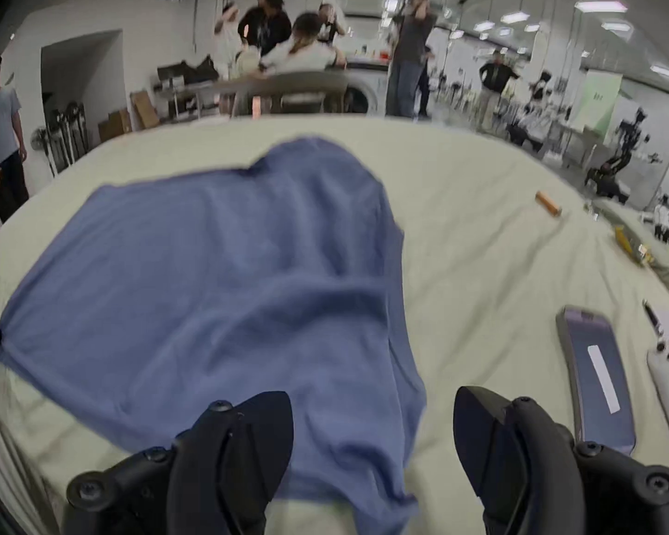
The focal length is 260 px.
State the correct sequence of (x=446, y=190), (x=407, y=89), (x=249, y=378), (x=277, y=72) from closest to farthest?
(x=249, y=378) → (x=446, y=190) → (x=277, y=72) → (x=407, y=89)

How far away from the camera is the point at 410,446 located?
14.0 centimetres

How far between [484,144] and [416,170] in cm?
51.3

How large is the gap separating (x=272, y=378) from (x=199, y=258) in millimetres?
174

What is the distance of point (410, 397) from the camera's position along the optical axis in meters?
0.166

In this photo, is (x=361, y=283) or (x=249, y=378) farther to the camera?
(x=361, y=283)

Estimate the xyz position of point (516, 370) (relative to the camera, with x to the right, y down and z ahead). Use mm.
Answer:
(149, 87, 171)

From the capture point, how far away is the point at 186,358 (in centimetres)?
19.1

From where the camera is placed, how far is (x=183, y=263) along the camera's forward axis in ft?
0.906

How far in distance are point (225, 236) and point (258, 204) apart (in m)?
0.081

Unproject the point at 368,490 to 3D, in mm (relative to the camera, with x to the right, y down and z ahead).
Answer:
(15, 135, 121)

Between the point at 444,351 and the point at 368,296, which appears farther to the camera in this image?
the point at 368,296

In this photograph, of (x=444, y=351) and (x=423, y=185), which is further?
(x=423, y=185)

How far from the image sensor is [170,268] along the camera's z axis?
0.888ft

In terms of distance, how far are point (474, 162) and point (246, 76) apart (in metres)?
1.855

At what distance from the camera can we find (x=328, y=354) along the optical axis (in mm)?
196

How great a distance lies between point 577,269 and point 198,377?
0.469 m

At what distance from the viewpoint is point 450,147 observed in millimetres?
649

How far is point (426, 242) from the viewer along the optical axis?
0.986 ft

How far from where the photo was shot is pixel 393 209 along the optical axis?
357 millimetres

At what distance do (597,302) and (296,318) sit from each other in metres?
0.365

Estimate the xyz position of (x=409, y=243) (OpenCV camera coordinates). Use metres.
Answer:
(0.088, -0.028, 0.299)

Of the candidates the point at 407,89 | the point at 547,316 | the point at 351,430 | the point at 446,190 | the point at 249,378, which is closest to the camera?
the point at 351,430
